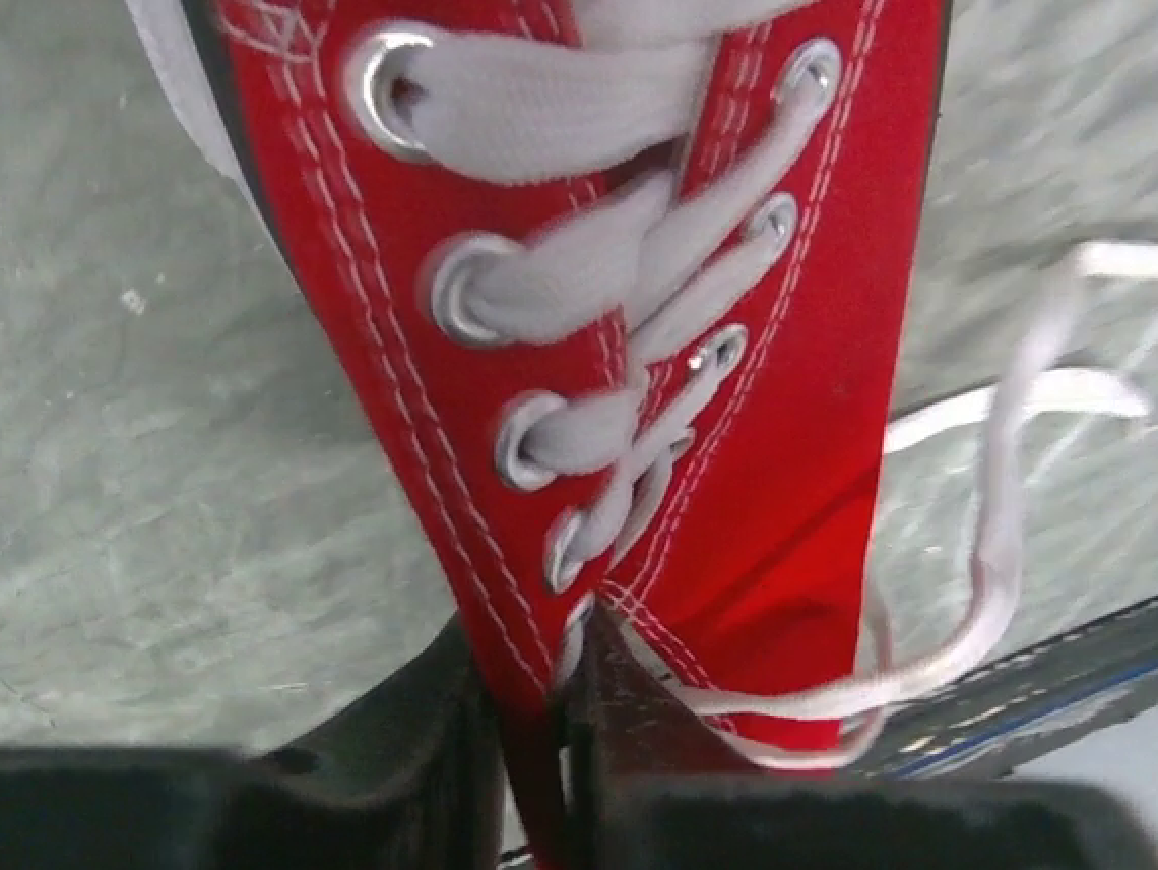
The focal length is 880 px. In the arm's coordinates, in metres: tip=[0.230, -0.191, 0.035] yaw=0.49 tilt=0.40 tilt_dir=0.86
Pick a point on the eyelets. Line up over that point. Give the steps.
Eyelets: pixel (565, 549)
Spot straight below the gripper: (494, 485)
Offset right in the picture ~ -0.008 m, ignoring height (the point only appears right of the landing spot because of the viewpoint)
Offset up in the picture ~ 0.046 m, ignoring height (the point only appears below the landing spot because of the viewpoint)
Picture right, in the arm's axes = (cos(yaw), sin(yaw)) = (cos(0.49), sin(0.49)) = (0.882, 0.471)
Picture up, in the arm's axes = (-sin(yaw), cos(yaw)) = (-0.471, 0.882)
Move = offset right * picture right + offset up * picture up = -0.008 * (0.882, 0.471) + 0.046 * (-0.471, 0.882) = (-0.029, 0.037) m
Target = tip + move = (0.230, -0.191) + (-0.029, 0.037) = (0.201, -0.154) m
Length of the move = sqrt((-0.029)**2 + 0.037**2) = 0.047 m
Lined up to begin with (within 0.02 m)? 0.047 >= 0.02, so no
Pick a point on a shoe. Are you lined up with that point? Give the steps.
Shoe: pixel (636, 305)
Spot straight below the gripper: (494, 485)
Offset right in the picture ~ 0.002 m
Offset up in the picture ~ 0.068 m
Picture right, in the arm's axes = (cos(yaw), sin(yaw)) = (cos(0.49), sin(0.49)) = (0.882, 0.471)
Picture up, in the arm's axes = (-sin(yaw), cos(yaw)) = (-0.471, 0.882)
Move = offset right * picture right + offset up * picture up = 0.002 * (0.882, 0.471) + 0.068 * (-0.471, 0.882) = (-0.030, 0.061) m
Target = tip + move = (0.230, -0.191) + (-0.030, 0.061) = (0.200, -0.130) m
Length of the move = sqrt((-0.030)**2 + 0.061**2) = 0.068 m
Lined up (within 0.02 m)? 0.068 >= 0.02, so no
